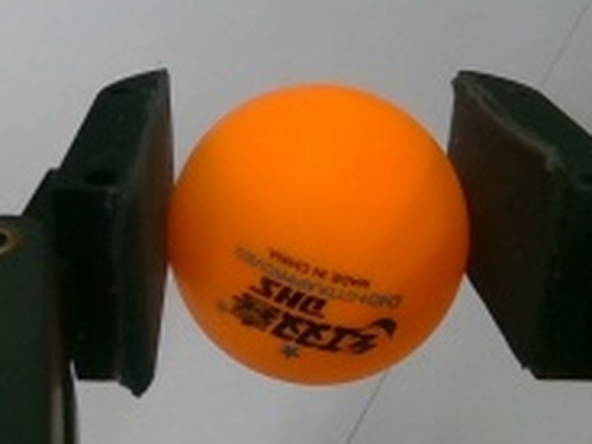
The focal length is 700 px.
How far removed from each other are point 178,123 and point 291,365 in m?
0.20

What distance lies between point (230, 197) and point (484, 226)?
3.7 cm

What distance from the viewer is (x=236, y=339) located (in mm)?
99

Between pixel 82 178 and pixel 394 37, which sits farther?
pixel 394 37

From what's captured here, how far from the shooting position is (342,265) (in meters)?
0.09

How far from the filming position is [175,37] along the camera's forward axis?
0.31 m

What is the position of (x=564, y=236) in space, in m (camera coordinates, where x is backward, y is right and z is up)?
(-0.083, 0.031, -0.002)

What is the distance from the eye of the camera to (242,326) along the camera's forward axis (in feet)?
0.32

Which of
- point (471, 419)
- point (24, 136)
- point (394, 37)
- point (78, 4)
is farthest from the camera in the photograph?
point (394, 37)

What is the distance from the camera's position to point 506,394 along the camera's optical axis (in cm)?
24.2

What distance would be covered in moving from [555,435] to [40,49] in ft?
0.82

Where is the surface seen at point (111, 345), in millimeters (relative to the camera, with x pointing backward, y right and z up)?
(-87, -23, -15)

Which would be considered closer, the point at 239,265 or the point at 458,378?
the point at 239,265

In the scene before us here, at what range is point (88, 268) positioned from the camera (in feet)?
0.27

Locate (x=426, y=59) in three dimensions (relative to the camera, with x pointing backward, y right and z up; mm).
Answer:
(-330, 61, 77)

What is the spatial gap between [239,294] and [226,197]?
1.3 cm

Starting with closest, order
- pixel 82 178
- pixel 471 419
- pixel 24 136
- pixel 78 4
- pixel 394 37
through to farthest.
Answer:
pixel 82 178
pixel 471 419
pixel 24 136
pixel 78 4
pixel 394 37

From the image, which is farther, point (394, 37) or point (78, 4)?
point (394, 37)

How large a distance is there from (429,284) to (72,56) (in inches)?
9.51

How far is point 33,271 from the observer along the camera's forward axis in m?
0.07

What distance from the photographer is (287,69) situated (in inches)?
12.24

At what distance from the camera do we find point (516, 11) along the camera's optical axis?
1.189 feet

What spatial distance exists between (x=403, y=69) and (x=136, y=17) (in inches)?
4.94
